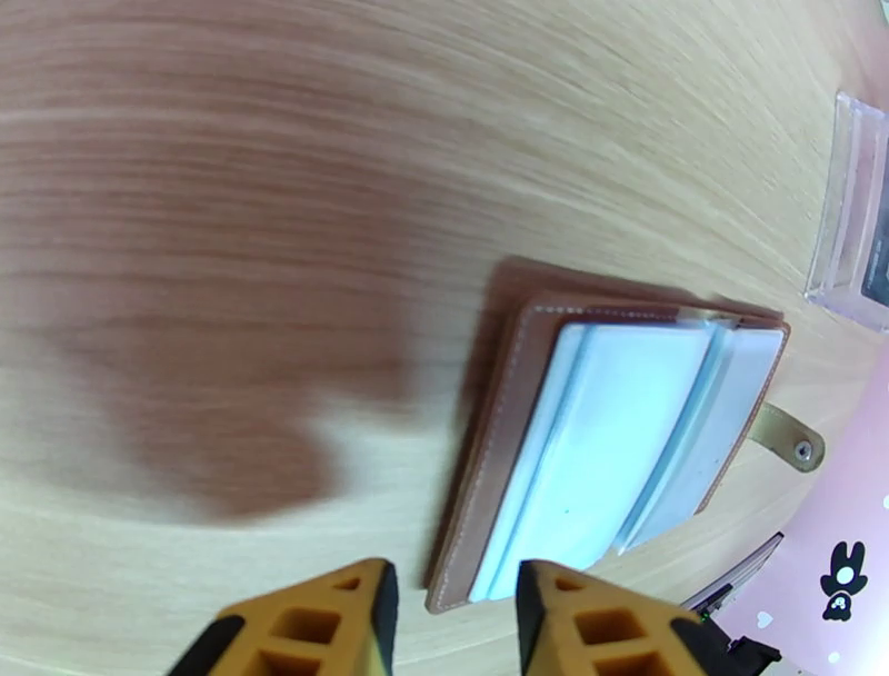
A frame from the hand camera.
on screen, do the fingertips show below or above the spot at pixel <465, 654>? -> Above
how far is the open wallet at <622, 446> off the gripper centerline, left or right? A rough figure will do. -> 5 cm right
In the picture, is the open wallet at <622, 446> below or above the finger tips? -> Above
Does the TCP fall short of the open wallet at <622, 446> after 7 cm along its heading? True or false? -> False
